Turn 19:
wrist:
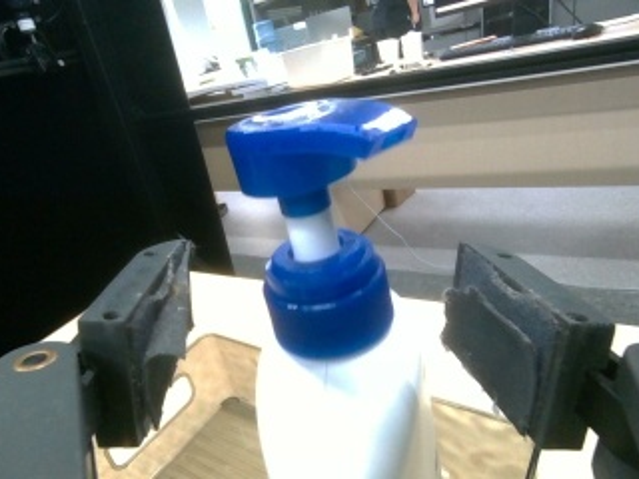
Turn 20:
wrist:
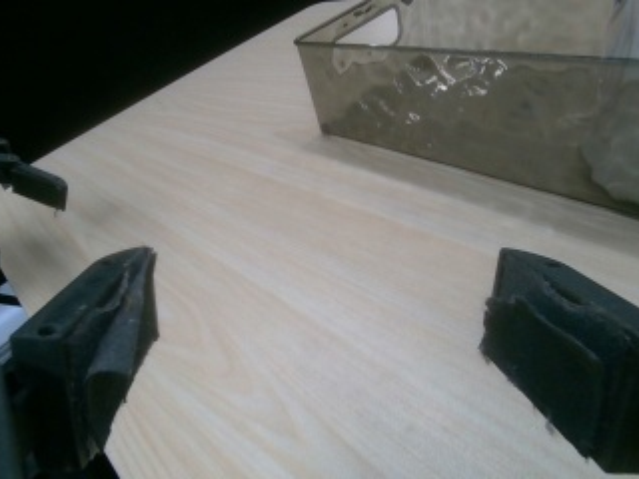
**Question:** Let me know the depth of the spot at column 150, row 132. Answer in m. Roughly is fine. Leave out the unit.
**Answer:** 0.46

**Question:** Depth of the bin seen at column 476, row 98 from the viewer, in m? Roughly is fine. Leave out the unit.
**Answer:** 0.24

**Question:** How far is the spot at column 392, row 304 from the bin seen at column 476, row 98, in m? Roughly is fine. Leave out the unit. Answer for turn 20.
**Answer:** 0.12

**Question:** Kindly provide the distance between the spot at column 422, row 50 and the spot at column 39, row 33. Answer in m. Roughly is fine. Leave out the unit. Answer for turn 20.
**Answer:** 1.18

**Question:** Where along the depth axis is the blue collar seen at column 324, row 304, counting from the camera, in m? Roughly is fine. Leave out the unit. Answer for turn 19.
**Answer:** 0.11

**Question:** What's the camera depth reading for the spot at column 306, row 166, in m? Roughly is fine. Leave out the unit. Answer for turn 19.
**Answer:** 0.10

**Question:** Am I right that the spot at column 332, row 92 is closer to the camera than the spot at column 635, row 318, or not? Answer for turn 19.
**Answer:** yep

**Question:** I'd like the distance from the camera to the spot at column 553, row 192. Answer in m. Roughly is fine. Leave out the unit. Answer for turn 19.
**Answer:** 2.08

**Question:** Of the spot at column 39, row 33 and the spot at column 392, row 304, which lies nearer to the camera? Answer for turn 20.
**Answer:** spot at column 392, row 304

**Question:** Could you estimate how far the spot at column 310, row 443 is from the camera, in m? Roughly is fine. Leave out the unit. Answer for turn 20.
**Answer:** 0.17

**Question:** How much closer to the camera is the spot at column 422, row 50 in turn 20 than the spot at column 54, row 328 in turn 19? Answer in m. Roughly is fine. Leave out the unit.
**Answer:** 1.06

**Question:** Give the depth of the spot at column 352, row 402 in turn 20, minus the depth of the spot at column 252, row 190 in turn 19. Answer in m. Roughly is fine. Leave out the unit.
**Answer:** 0.08

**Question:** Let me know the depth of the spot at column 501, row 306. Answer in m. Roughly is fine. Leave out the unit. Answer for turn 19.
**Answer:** 0.09

